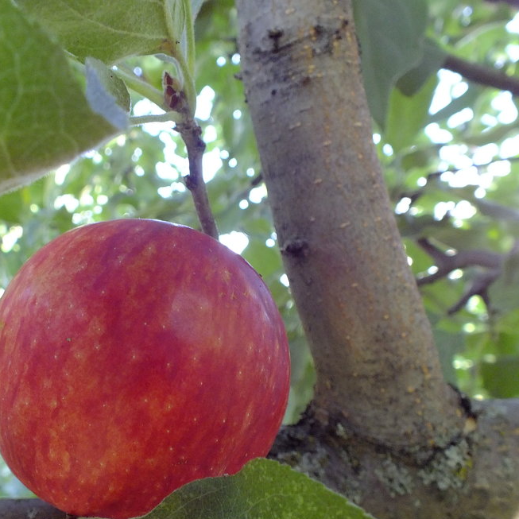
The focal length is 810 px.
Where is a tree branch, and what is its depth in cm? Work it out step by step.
Position in the image: (192, 154)
Edge pixels: (167, 73), (214, 238)
Span in pixels = sqrt((214 - 167)^2 + (238 - 73)^2) = 172 px
True span ≈ 4.4 cm
Distance from the camera = focal length * true span / span in pixels = 810 * 4.4 / 172 = 20.7 cm
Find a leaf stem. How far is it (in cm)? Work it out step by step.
Position in the image: (140, 84)
Edge pixels: (114, 66), (163, 102)
Span in pixels = sqrt((163 - 114)^2 + (102 - 66)^2) = 61 px
True span ≈ 1.6 cm
Distance from the camera = focal length * true span / span in pixels = 810 * 1.6 / 61 = 21.2 cm
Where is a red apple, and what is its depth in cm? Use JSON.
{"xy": [133, 366], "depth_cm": 18.5}
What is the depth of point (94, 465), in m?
0.187
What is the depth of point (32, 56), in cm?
13.2
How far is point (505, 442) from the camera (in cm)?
27.2
